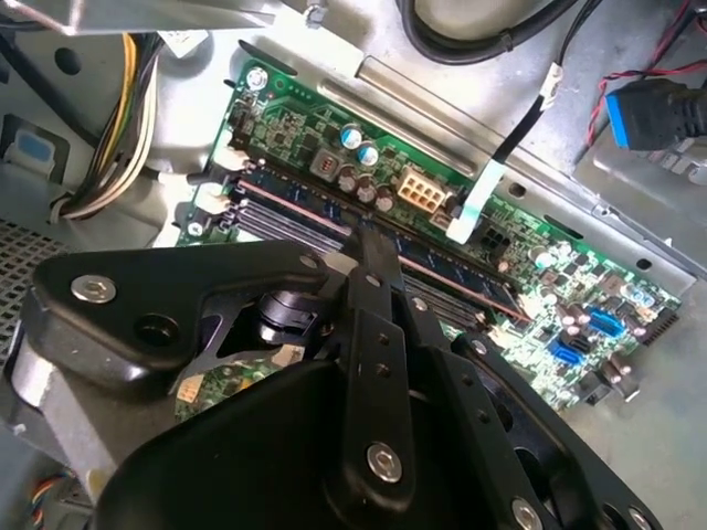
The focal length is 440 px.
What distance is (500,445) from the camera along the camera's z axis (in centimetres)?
7.6

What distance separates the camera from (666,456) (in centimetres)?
20.6

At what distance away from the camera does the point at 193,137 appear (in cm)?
18.9

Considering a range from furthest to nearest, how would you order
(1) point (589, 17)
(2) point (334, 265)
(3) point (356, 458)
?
(1) point (589, 17), (2) point (334, 265), (3) point (356, 458)

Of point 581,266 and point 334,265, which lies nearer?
point 334,265

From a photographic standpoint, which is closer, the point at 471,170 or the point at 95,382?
the point at 95,382

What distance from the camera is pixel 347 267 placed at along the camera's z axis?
131 mm

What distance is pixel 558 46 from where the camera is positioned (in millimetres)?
177

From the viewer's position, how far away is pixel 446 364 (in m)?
0.093

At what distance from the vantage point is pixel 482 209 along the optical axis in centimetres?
19.6

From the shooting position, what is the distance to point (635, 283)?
21.9 centimetres

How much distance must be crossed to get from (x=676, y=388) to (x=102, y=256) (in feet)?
0.837

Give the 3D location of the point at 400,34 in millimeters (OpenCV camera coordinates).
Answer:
(19, -93, 176)

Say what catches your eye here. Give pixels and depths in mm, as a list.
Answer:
- ram [453,271]: 189 mm

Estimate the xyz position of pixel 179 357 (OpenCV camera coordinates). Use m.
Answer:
(-0.027, 0.014, 0.067)

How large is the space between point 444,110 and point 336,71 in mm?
50

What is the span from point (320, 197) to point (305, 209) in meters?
0.013

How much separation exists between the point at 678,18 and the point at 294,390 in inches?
8.30
